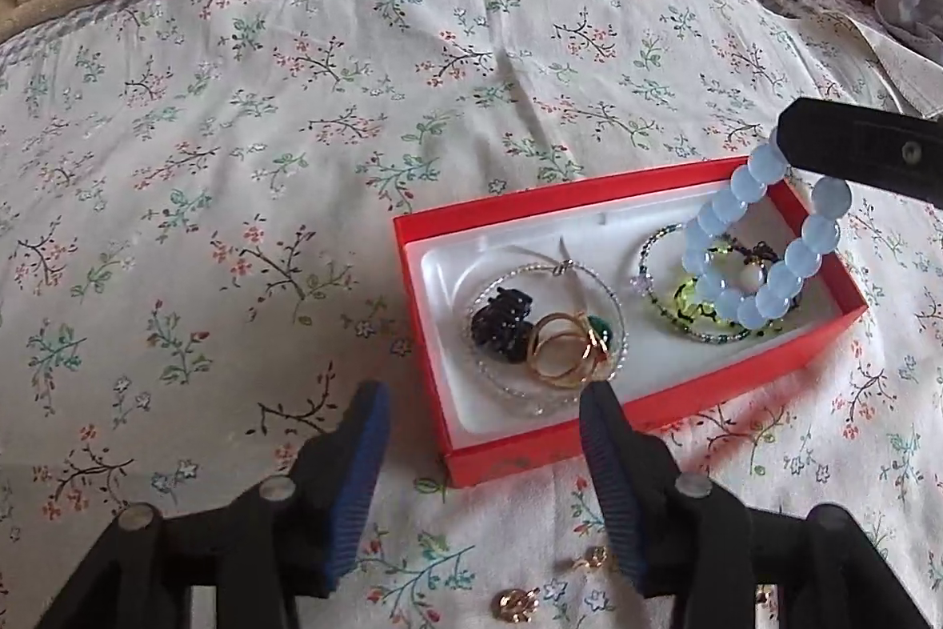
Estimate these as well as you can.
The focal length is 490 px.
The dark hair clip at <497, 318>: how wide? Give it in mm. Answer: about 22 millimetres
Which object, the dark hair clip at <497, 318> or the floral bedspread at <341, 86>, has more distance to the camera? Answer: the floral bedspread
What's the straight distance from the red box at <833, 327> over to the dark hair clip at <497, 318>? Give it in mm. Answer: about 135 millimetres
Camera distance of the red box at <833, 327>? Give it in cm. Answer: about 15.8 centimetres
